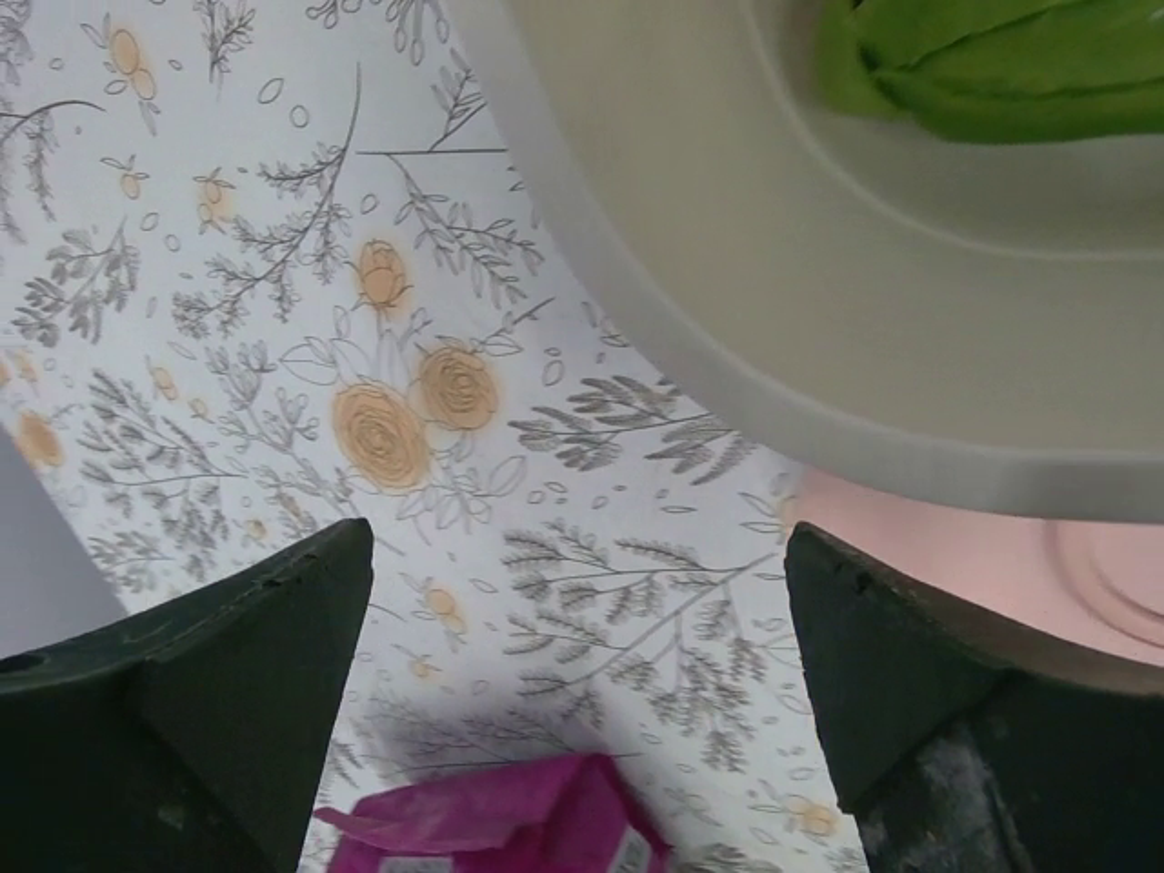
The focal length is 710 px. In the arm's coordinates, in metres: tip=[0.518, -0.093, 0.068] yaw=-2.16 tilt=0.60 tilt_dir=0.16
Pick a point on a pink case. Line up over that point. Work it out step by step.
Pink case: at (555, 813)
Spot straight below the gripper: (657, 445)
Offset right in the picture ≈ -0.016 m
Offset up in the picture ≈ -0.121 m
Picture right, in the arm's axes = (cos(yaw), sin(yaw)) = (cos(-2.16), sin(-2.16)) = (-0.556, -0.831)
Picture up, in the arm's axes = (-sin(yaw), cos(yaw)) = (0.831, -0.556)
Move = offset right · picture right + offset up · picture up = -0.016 · (-0.556, -0.831) + (-0.121) · (0.831, -0.556) = (-0.092, 0.081) m
Goal = tip + move = (0.518, -0.093) + (-0.092, 0.081) = (0.426, -0.012) m
Length of the move = √((-0.092)² + 0.081²) = 0.123 m
Already lined up (within 0.02 m)? 0.123 ≥ 0.02, so no
